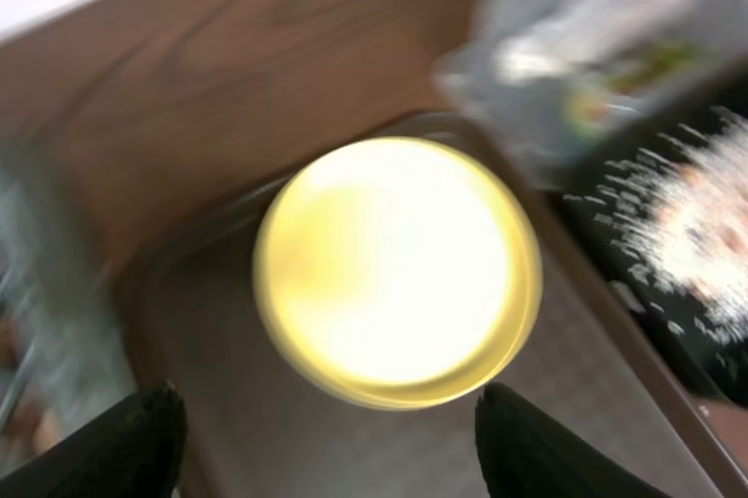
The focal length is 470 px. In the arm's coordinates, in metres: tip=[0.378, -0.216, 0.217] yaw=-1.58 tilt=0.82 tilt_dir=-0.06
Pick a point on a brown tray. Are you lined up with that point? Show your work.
Brown tray: pixel (285, 442)
Where the gripper would land if lowered vertically: (307, 413)
Error right in the picture ≈ -0.013 m
Error up in the picture ≈ -0.016 m
Picture right, in the arm's axes = (cos(yaw), sin(yaw)) = (cos(-1.58), sin(-1.58)) = (-0.009, -1.000)
Picture up, in the arm's axes = (-sin(yaw), cos(yaw)) = (1.000, -0.009)
Move = error right × picture right + error up × picture up = -0.013 × (-0.009, -1.000) + (-0.016) × (1.000, -0.009) = (-0.016, 0.013) m
Goal = tip + move = (0.378, -0.216) + (-0.016, 0.013) = (0.362, -0.203) m
Distance to move = √((-0.016)² + 0.013²) = 0.021 m
Lined up (within 0.02 m)? 0.021 ≥ 0.02, so no
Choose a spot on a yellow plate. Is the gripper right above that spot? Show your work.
Yellow plate: pixel (398, 263)
Where the gripper would land if lowered vertically: (307, 413)
Error right in the picture ≈ 0.062 m
Error up in the picture ≈ 0.101 m
Picture right, in the arm's axes = (cos(yaw), sin(yaw)) = (cos(-1.58), sin(-1.58)) = (-0.009, -1.000)
Picture up, in the arm's axes = (-sin(yaw), cos(yaw)) = (1.000, -0.009)
Move = error right × picture right + error up × picture up = 0.062 × (-0.009, -1.000) + 0.101 × (1.000, -0.009) = (0.100, -0.063) m
Goal = tip + move = (0.378, -0.216) + (0.100, -0.063) = (0.478, -0.279) m
Distance to move = √(0.100² + (-0.063)²) = 0.118 m
Lined up (within 0.02 m)? 0.118 ≥ 0.02, so no
